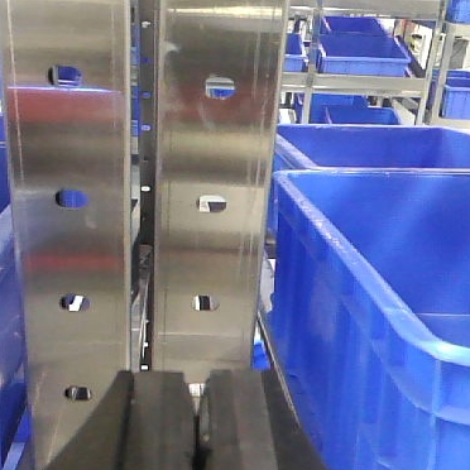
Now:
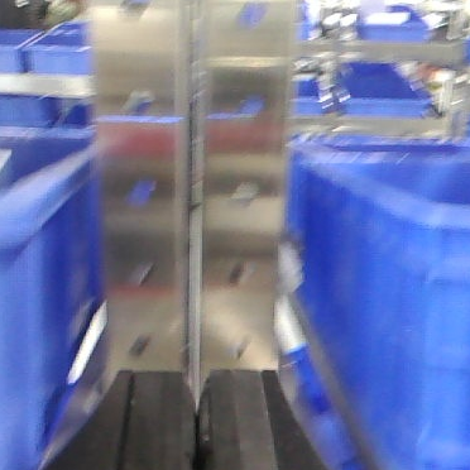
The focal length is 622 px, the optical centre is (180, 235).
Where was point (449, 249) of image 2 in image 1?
[455, 388]
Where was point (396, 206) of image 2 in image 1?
[390, 312]
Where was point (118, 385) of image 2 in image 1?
on the gripper
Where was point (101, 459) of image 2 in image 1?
on the gripper
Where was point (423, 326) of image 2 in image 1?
[419, 466]
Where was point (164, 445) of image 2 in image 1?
on the gripper
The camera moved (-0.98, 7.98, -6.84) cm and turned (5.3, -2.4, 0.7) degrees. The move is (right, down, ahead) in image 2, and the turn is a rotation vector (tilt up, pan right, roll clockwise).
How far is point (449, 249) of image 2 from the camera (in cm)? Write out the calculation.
In image 1: (455, 388)
Lens distortion: small
Corrected for the turn = (455, 388) rotated by (-5.3, 2.4, -0.7) degrees = (497, 451)
Shift in y = 451 − 249 = 202 px
Pixels from centre = 451 − 235 = 216 px
Depth = (focal length × move down − pixels from centre × move ahead) ÷ shift = (622 × 7.98 − 216 × (-6.84)) ÷ 202 = (4963.56 − (-1477.44)) ÷ 202 = 6441 ÷ 202 = 31.9 cm
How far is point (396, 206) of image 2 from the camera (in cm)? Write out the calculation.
In image 1: (390, 312)
Lens distortion: small
Corrected for the turn = (390, 312) rotated by (-5.3, 2.4, -0.7) degrees = (424, 370)
Shift in y = 370 − 206 = 164 px
Pixels from centre = 370 − 235 = 135 px
Depth = (focal length × move down − pixels from centre × move ahead) ÷ shift = (622 × 7.98 − 135 × (-6.84)) ÷ 164 = (4963.56 − (-923.4)) ÷ 164 = 5886.96 ÷ 164 = 35.9 cm
